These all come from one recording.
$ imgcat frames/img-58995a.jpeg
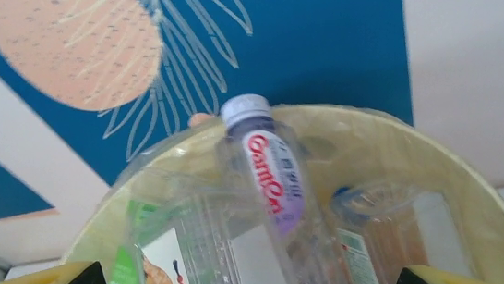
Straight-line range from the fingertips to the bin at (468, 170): 144 millimetres.
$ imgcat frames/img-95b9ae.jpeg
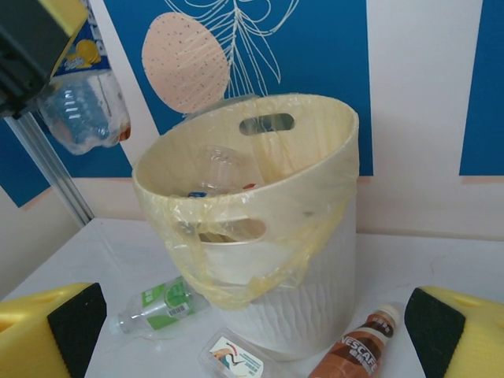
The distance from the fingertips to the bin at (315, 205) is 194 millimetres.
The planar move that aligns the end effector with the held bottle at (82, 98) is 135 millimetres left and 28 millimetres up.
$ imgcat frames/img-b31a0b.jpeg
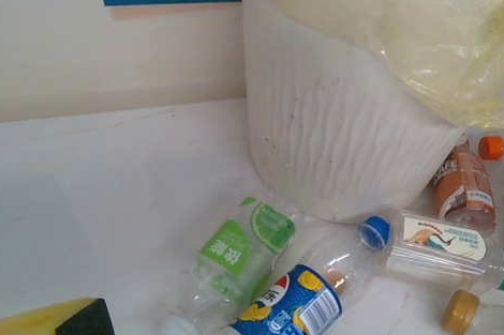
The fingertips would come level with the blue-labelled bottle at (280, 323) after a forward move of 160 millimetres.
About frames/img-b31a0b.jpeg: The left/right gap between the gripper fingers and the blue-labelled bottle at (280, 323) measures 27 millimetres left.
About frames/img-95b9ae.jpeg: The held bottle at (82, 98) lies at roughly 241 millimetres from the camera.
